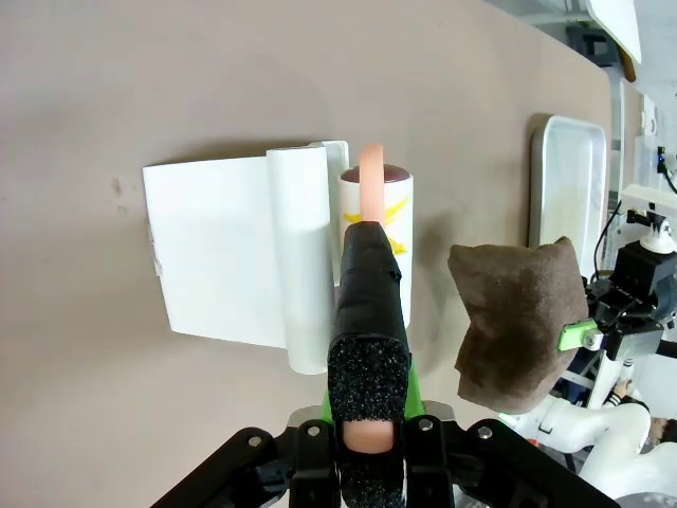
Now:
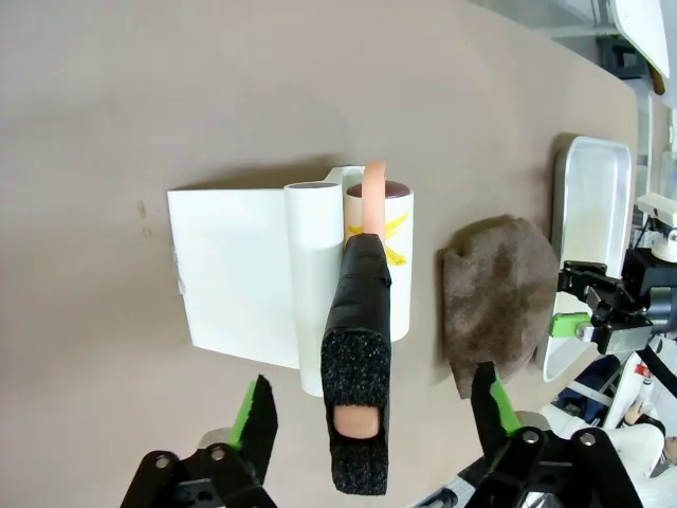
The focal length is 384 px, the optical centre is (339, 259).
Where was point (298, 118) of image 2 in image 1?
[276, 92]
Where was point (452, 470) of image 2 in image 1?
hidden
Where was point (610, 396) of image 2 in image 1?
[592, 378]
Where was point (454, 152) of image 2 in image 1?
[432, 130]
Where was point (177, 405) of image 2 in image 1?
[158, 397]
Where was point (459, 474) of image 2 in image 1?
hidden
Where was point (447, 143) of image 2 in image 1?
[425, 120]
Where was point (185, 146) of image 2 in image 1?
[161, 122]
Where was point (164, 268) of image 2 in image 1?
[140, 249]
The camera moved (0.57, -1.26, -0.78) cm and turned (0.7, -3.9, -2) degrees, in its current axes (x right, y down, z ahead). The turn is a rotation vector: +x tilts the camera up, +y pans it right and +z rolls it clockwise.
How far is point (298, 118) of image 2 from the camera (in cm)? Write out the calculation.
Match in image 1: (276, 92)
Lens distortion: too large to triangulate
Depth ≈ 24.3 cm
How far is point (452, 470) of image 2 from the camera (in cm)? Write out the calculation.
Match in image 1: hidden, so can't triangulate
Depth ≈ 47.6 cm
